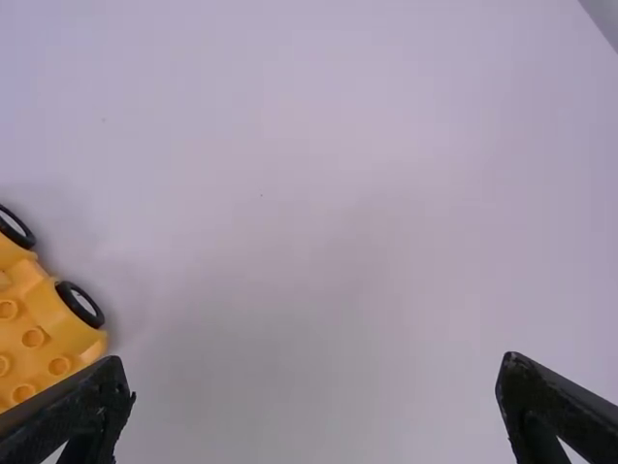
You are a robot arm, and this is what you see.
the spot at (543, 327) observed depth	0.26 m
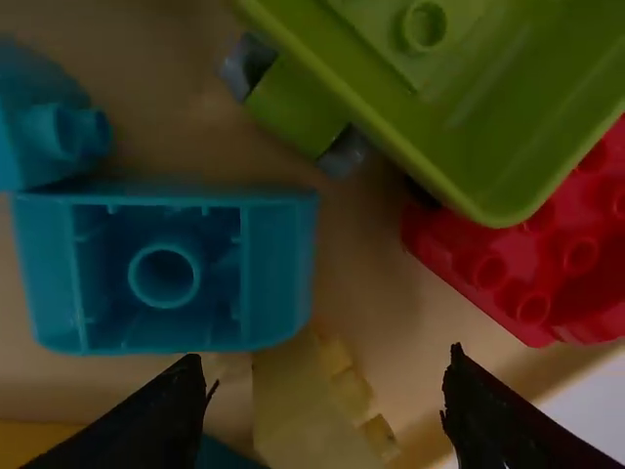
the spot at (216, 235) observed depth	0.08 m
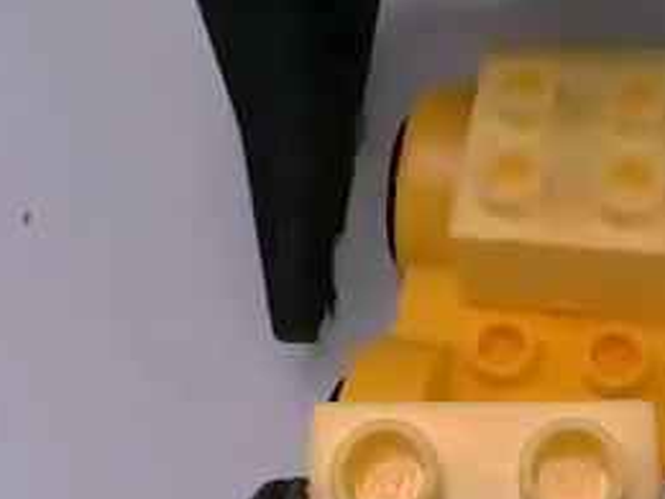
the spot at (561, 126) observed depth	0.14 m
